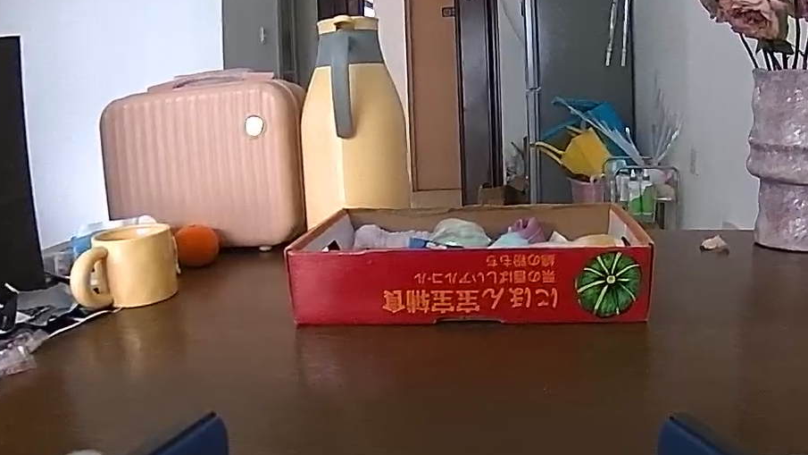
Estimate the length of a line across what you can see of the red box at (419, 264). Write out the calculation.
Actual size: about 32.3 cm
Opposite edges: (287, 266), (652, 263)
Size in pixels = sqrt((652 - 287)^2 + (266 - 263)^2) = 365 px
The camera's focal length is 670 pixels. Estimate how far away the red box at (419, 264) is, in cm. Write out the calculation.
Distance = focal length * actual size / size in pixels = 670 * 32.3 / 365 = 59.3 cm
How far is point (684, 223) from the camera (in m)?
2.292
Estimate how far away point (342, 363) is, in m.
0.518
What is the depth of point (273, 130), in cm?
86.4
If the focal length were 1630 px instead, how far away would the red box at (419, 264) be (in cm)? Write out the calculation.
Distance = focal length * actual size / size in pixels = 1630 * 32.3 / 365 = 144.2 cm
